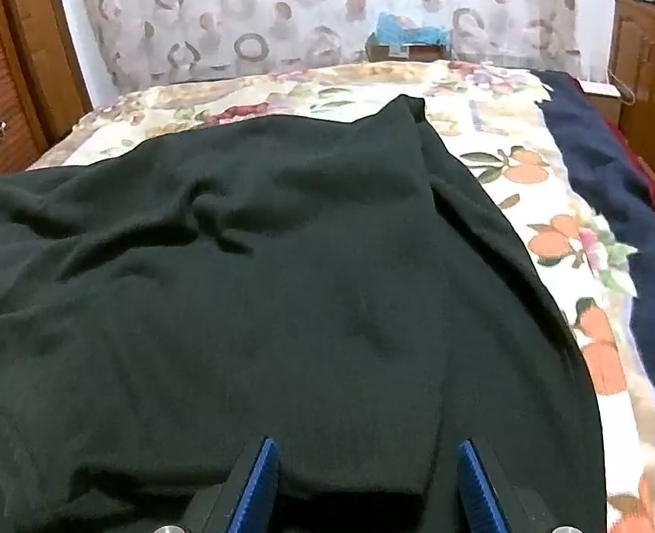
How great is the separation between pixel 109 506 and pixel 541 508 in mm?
121

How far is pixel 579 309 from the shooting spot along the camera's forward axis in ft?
0.533

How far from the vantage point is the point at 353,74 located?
1.165 meters

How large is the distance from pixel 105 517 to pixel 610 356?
0.179 meters

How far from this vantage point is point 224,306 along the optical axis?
6.37 inches

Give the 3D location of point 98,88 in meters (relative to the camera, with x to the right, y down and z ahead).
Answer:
(-1.089, -0.867, 1.945)

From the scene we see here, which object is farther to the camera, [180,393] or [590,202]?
[590,202]

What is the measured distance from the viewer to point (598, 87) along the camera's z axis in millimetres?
1574

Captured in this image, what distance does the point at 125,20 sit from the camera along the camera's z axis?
68.38 inches

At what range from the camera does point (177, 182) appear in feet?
0.684

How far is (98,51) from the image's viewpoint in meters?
1.830

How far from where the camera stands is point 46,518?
117 mm

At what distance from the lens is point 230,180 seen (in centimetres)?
20.2

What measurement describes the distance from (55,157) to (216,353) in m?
1.111

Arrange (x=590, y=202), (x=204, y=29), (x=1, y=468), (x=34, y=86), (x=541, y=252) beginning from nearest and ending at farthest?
(x=1, y=468), (x=541, y=252), (x=590, y=202), (x=34, y=86), (x=204, y=29)

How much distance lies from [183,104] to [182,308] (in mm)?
1147

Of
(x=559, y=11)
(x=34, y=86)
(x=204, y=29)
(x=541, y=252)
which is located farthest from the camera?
(x=204, y=29)

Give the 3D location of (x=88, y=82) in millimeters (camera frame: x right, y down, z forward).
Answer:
(-1136, -898, 1918)

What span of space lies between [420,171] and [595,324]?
9.3 cm

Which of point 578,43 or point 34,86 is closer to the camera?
point 34,86

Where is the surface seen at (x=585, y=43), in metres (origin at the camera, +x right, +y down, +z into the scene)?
(1.007, -0.945, 1.555)

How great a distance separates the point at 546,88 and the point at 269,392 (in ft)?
3.774
